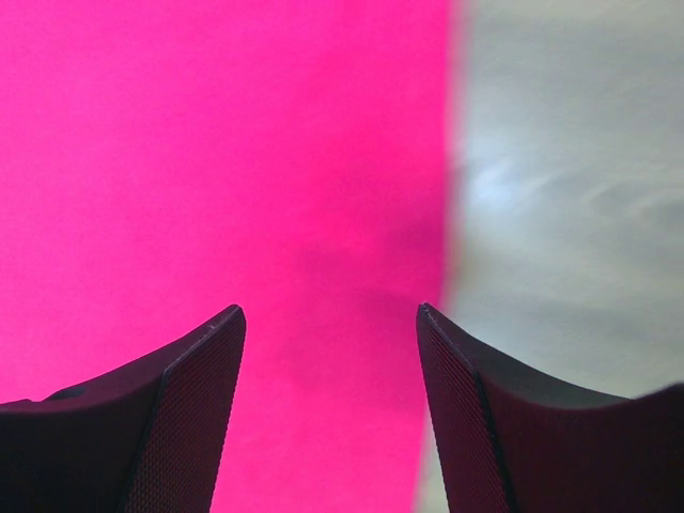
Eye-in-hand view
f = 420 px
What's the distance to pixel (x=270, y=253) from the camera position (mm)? ~237 mm
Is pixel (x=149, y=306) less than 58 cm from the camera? Yes
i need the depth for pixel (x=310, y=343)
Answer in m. ~0.240 m
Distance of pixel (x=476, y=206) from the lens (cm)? ~21.1 cm
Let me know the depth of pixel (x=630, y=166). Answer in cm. ~19.5 cm
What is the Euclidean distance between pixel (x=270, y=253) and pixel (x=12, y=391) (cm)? ~22.4 cm
